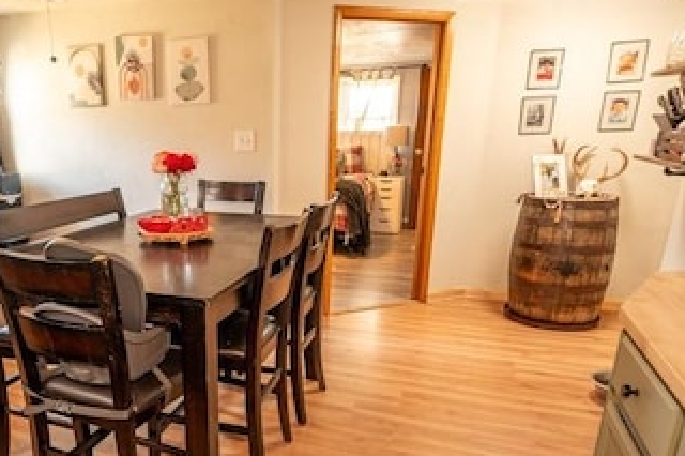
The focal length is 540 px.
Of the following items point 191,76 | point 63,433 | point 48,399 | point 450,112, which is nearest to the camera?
point 48,399

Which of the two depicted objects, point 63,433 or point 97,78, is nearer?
point 63,433

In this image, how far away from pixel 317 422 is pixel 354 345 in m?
1.03

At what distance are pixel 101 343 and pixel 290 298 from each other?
0.98 m

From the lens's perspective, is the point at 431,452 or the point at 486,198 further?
the point at 486,198

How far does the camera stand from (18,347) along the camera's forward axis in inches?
54.7

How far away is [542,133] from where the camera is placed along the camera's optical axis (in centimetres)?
433

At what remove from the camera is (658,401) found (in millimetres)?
1191

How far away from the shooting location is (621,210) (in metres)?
4.28

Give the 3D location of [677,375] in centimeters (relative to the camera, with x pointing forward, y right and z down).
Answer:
(111, 59, 28)

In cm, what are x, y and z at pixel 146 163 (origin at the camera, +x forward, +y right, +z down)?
(374, -142, -45)

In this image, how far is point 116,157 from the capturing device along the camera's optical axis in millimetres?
3781

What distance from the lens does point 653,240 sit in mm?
4266

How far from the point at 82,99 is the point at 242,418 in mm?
2659

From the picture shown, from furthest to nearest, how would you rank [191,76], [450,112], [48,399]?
[450,112] → [191,76] → [48,399]

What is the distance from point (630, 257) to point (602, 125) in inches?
37.1

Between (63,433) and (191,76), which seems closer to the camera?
(63,433)

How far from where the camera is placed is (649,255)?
4.28 m

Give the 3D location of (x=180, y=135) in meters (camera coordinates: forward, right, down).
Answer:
(3.67, -1.13, -0.62)

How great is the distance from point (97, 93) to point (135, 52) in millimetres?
422

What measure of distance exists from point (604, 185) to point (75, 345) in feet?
12.7

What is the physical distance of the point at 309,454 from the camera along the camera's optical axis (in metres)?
2.20

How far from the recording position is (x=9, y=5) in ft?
11.5
